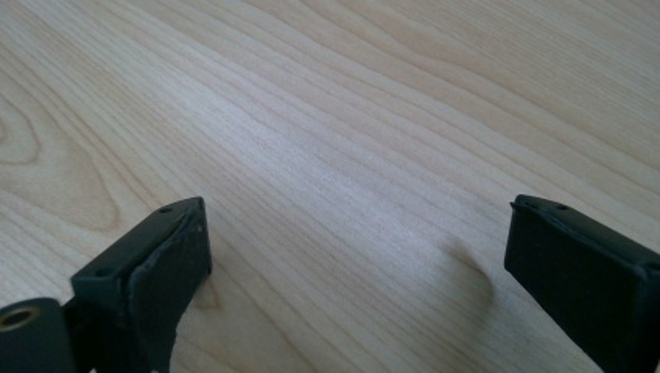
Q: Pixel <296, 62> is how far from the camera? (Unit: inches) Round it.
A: 5 inches
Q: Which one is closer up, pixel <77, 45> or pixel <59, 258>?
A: pixel <59, 258>
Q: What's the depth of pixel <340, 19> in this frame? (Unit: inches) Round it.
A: 6 inches
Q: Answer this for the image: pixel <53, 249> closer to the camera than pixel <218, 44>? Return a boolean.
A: true
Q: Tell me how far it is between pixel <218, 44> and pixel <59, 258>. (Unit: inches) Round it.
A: 4 inches
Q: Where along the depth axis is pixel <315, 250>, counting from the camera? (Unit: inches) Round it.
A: 4 inches
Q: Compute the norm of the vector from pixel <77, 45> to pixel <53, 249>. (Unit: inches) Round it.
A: 3 inches
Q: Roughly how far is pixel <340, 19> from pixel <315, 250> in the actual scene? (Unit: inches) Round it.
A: 4 inches
